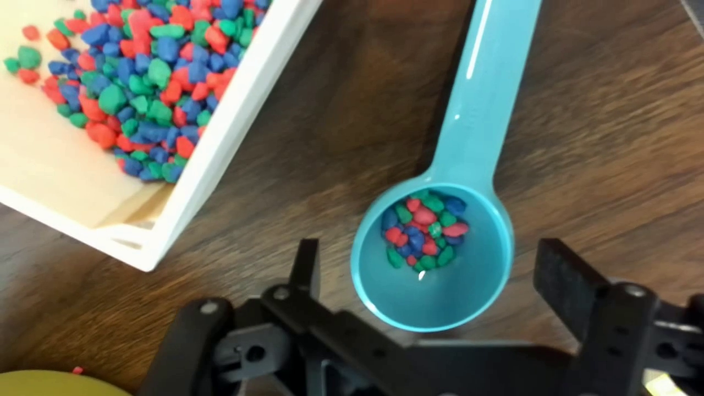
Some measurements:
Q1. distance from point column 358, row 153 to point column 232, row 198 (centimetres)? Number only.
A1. 5.9

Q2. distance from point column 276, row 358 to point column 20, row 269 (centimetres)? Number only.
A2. 15.6

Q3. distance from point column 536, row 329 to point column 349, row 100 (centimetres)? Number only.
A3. 15.5

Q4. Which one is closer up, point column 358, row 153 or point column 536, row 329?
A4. point column 358, row 153

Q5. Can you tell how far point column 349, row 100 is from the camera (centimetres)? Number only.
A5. 15.9

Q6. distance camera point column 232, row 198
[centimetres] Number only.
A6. 17.6

